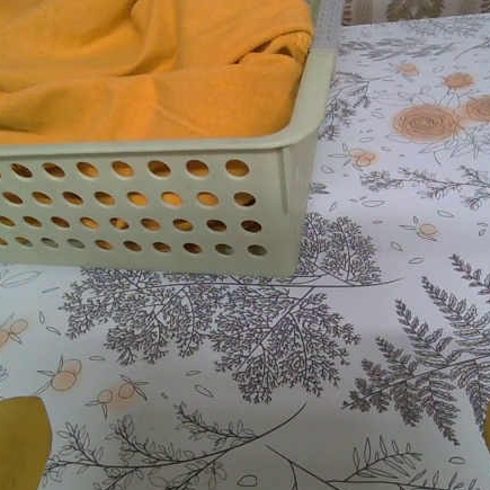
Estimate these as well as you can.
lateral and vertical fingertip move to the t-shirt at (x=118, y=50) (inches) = left by 3, up by 3
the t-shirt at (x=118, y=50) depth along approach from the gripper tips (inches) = 6
